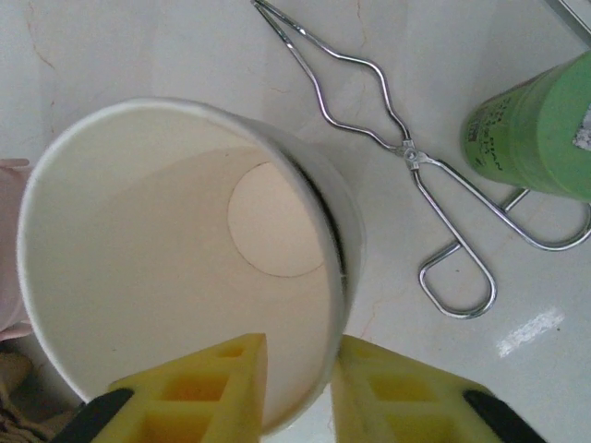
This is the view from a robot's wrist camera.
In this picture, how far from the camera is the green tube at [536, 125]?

11 cm.

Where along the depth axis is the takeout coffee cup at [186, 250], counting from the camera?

16 cm.

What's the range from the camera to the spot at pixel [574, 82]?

11 cm.

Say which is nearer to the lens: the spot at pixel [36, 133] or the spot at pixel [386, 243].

The spot at pixel [386, 243].

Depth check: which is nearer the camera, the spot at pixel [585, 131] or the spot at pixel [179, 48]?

The spot at pixel [585, 131].

